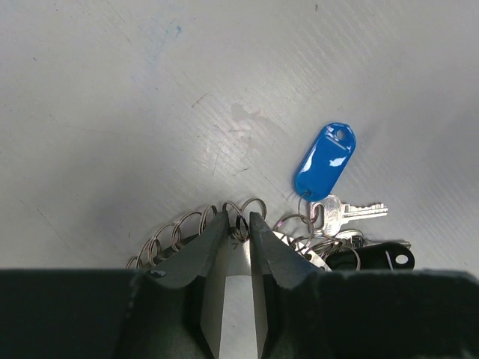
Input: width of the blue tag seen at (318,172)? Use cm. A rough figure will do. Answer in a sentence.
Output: Edge to edge, the blue tag seen at (318,172) spans 2 centimetres.
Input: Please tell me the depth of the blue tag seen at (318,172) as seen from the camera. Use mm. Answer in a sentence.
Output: The blue tag seen at (318,172) appears at a camera distance of 164 millimetres.
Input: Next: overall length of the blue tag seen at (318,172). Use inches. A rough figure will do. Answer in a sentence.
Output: In real life, the blue tag seen at (318,172) is about 2 inches long.
